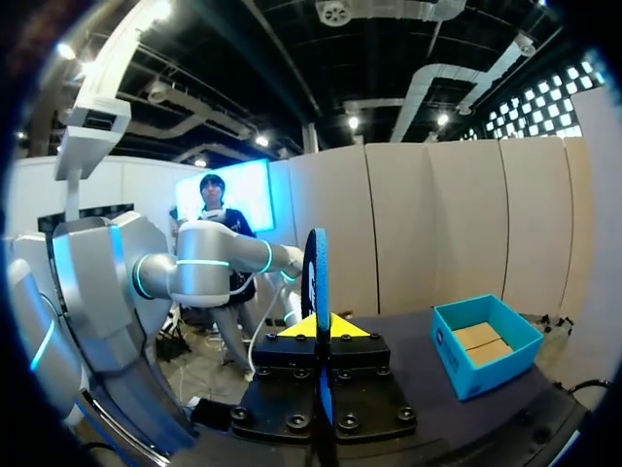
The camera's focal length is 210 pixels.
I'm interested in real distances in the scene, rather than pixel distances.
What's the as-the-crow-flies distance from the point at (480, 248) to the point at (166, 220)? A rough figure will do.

approx. 404 centimeters

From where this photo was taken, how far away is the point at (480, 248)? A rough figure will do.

approx. 157 centimeters

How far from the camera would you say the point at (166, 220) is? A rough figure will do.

approx. 243 centimeters

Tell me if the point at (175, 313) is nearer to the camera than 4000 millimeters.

yes

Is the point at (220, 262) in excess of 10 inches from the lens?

yes

